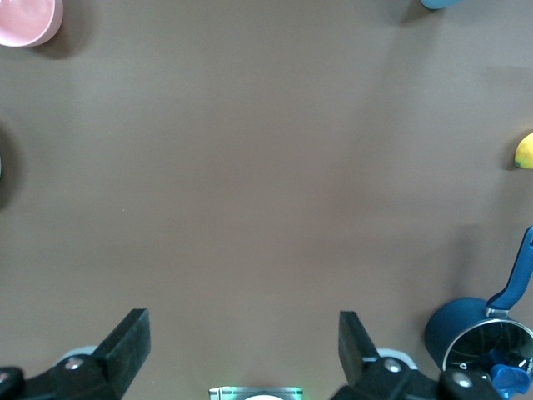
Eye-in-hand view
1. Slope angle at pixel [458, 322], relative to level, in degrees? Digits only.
88
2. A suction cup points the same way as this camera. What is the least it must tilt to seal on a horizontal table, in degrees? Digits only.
13
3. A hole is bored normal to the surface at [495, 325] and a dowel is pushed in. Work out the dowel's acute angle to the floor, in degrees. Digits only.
74
